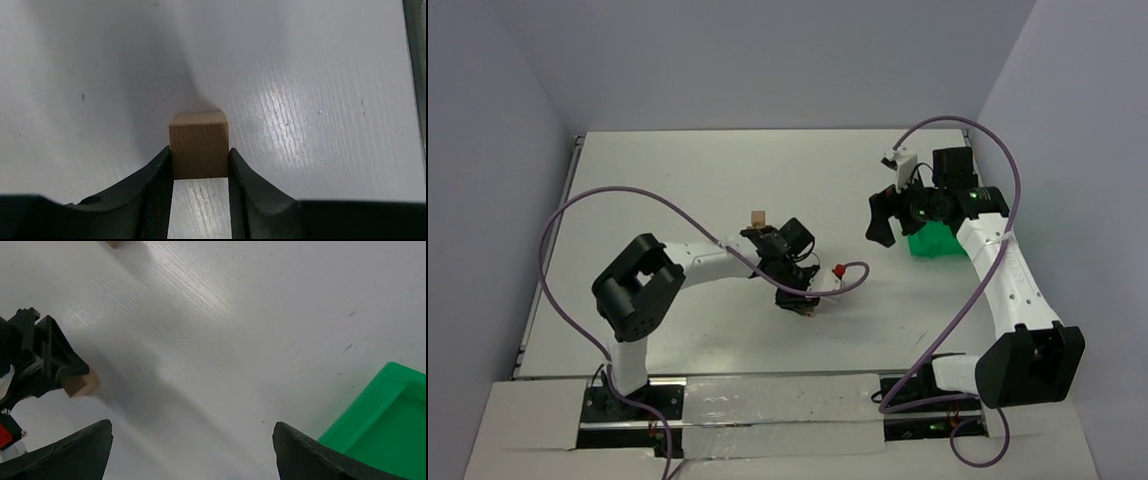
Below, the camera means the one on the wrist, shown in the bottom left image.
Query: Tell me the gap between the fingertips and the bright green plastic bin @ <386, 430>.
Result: about 0.259 m
